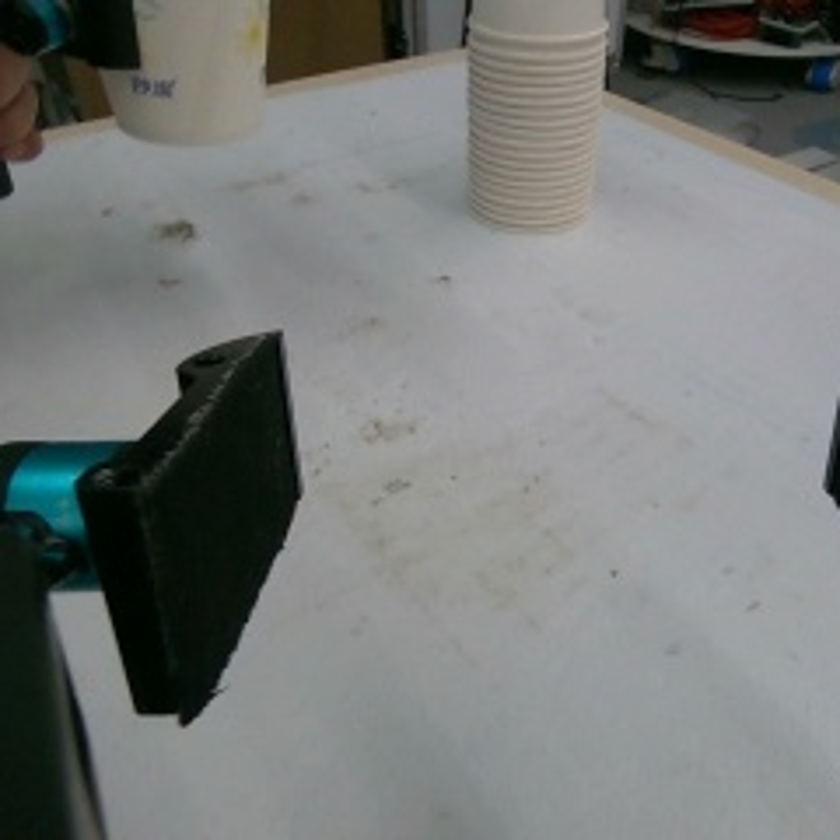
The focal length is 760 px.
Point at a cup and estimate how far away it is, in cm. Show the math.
Pixel: (187, 99)
Endpoints: (103, 73), (264, 73)
Size in the image = 264 - 103 = 161 px
True size: about 5.2 cm
Depth = focal length * true size / size in the image = 760 * 5.2 / 161 = 24.5 cm
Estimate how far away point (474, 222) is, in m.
0.43
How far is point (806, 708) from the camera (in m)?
0.21
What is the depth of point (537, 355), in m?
0.34
